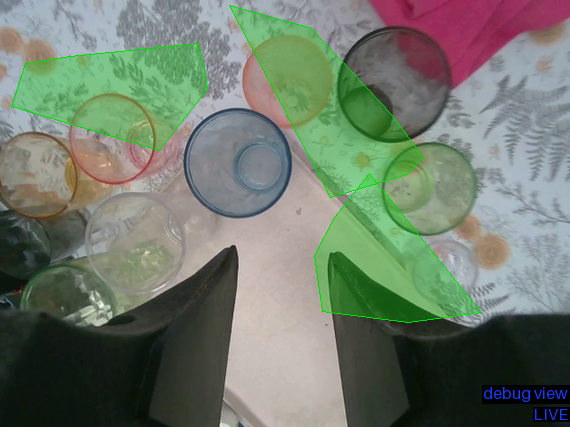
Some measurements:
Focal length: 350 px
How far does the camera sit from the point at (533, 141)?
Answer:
Close to 0.39 m.
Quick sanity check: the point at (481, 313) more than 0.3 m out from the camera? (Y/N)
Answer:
Y
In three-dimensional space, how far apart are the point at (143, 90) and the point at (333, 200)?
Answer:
Looks like 0.25 m.
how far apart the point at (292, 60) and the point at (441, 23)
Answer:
Around 0.16 m.
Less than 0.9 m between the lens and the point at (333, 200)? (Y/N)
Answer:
Y
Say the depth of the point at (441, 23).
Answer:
The depth is 0.35 m.
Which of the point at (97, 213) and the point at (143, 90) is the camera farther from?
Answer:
The point at (143, 90) lies farther out.
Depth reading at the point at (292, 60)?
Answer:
The depth is 0.34 m.
